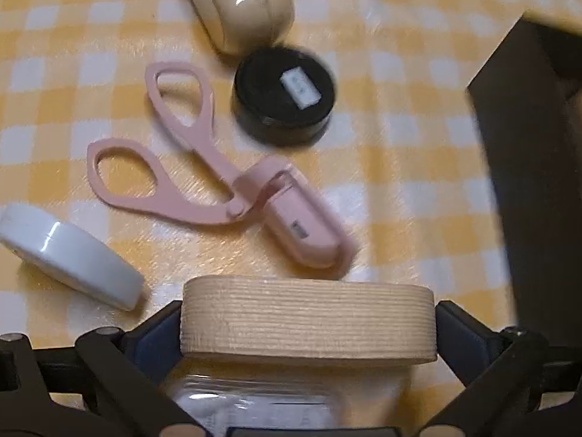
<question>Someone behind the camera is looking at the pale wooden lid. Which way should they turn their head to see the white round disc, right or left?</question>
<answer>left</answer>
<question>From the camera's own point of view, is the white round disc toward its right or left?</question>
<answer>left</answer>
